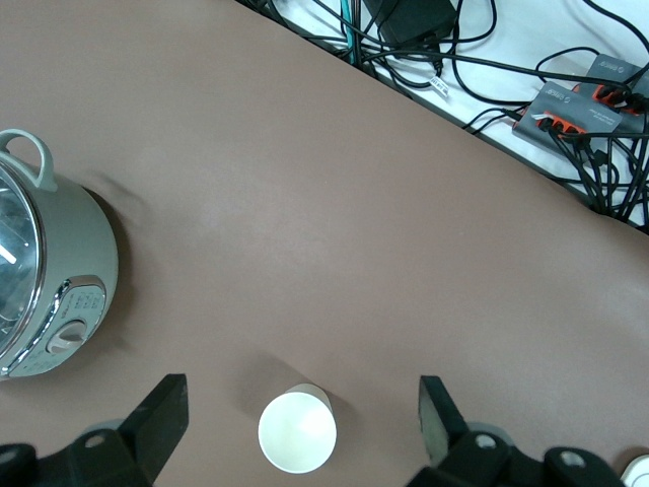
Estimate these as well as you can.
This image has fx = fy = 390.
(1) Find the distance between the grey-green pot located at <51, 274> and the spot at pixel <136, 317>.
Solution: 135 millimetres
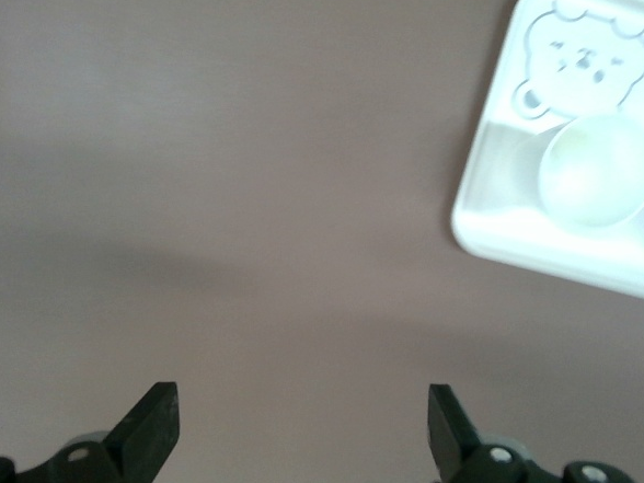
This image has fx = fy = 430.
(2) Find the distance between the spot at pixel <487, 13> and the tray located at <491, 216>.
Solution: 159 millimetres
